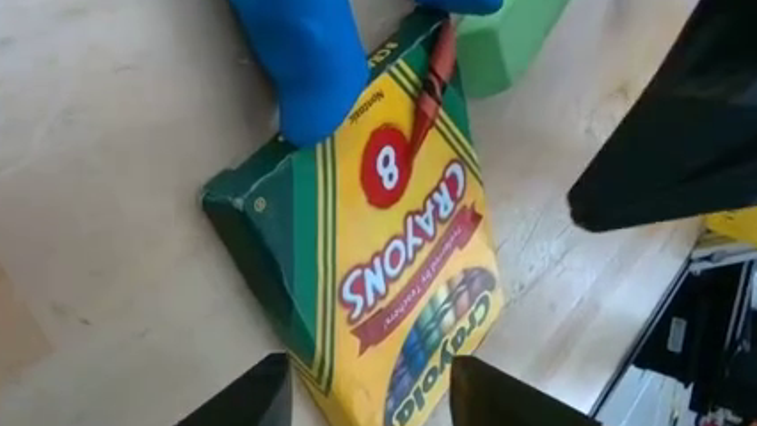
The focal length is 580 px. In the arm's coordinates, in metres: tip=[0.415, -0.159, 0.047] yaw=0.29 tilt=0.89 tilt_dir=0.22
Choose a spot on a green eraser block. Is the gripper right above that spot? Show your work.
Green eraser block: pixel (502, 38)
Where the gripper would land: (293, 344)
Gap right in the image ≈ 0.072 m
Gap up in the image ≈ 0.060 m
Image right, in the arm's axes = (cos(yaw), sin(yaw)) = (cos(0.29), sin(0.29)) = (0.958, 0.286)
Image up, in the arm's axes = (-sin(yaw), cos(yaw)) = (-0.286, 0.958)
Move = gap right × image right + gap up × image up = 0.072 × (0.958, 0.286) + 0.060 × (-0.286, 0.958) = (0.052, 0.078) m
New position = tip + move = (0.415, -0.159) + (0.052, 0.078) = (0.467, -0.081) m
Distance to move = √(0.052² + 0.078²) = 0.094 m
Lined up (within 0.02 m)? 0.094 ≥ 0.02, so no
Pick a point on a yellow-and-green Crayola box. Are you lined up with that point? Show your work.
Yellow-and-green Crayola box: pixel (352, 220)
Where the gripper would land: (293, 344)
Gap right in the image ≈ 0.016 m
Gap up in the image ≈ 0.023 m
Image right, in the arm's axes = (cos(yaw), sin(yaw)) = (cos(0.29), sin(0.29)) = (0.958, 0.286)
Image up, in the arm's axes = (-sin(yaw), cos(yaw)) = (-0.286, 0.958)
Move = gap right × image right + gap up × image up = 0.016 × (0.958, 0.286) + 0.023 × (-0.286, 0.958) = (0.009, 0.027) m
New position = tip + move = (0.415, -0.159) + (0.009, 0.027) = (0.424, -0.132) m
Distance to move = √(0.009² + 0.027²) = 0.028 m
Lined up (within 0.02 m)? 0.028 ≥ 0.02, so no
